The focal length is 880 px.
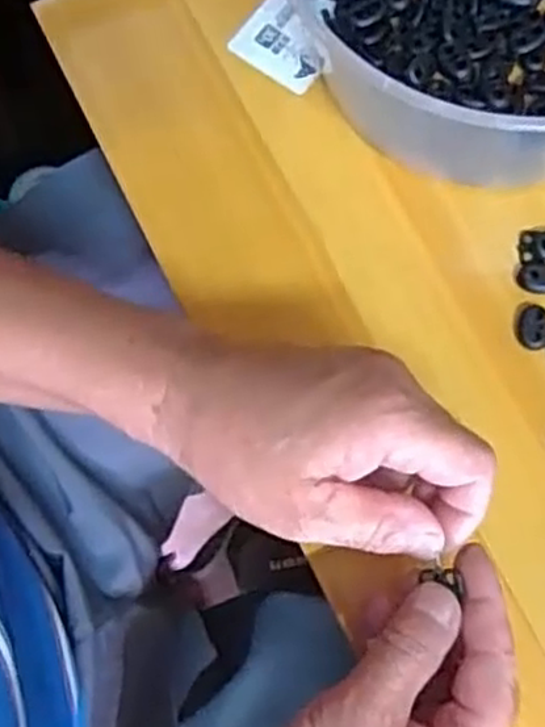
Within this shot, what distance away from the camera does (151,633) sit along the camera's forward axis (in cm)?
49.3

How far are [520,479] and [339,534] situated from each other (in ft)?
0.395

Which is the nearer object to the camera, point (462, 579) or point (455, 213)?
point (462, 579)

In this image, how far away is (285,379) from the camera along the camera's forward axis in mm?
328

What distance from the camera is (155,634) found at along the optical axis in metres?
0.494

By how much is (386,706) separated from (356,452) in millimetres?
91

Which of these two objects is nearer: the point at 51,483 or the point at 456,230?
the point at 456,230

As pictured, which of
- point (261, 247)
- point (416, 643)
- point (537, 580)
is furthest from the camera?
point (261, 247)

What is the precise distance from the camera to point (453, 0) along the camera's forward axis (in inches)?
18.08

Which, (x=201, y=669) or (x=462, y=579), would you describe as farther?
(x=201, y=669)

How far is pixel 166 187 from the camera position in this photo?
0.442 m

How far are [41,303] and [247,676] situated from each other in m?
0.259

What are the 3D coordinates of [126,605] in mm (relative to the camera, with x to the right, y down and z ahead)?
(-80, 133, 491)

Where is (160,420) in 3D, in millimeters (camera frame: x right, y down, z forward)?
(-41, 21, 329)

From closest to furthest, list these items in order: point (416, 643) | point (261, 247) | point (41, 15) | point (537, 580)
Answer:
point (416, 643) → point (537, 580) → point (261, 247) → point (41, 15)

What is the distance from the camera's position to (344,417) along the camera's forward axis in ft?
1.036

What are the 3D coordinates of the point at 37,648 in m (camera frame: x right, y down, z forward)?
(-0.106, 0.129, 0.407)

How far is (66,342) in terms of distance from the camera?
33.7cm

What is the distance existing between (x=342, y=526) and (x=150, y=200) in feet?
0.673

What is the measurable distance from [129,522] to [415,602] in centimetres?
22.0

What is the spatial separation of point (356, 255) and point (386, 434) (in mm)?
147

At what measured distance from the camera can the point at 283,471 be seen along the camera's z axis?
0.318 meters

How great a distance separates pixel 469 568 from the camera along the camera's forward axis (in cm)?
34.5
